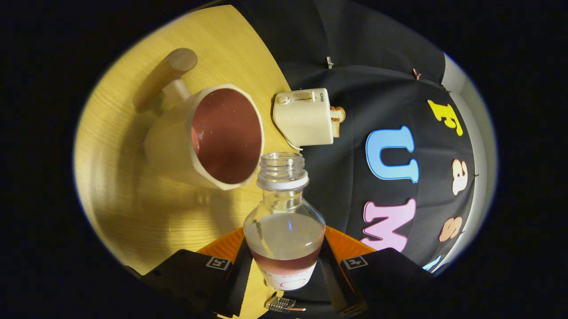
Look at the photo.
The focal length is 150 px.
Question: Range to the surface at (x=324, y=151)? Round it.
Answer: 69 cm.

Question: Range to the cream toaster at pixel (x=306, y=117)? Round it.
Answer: 34 cm.

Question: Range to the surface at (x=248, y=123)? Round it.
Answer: 12 cm.

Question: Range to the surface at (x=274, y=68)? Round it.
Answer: 43 cm.

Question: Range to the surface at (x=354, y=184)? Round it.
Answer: 60 cm.

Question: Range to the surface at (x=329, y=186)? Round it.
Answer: 64 cm.

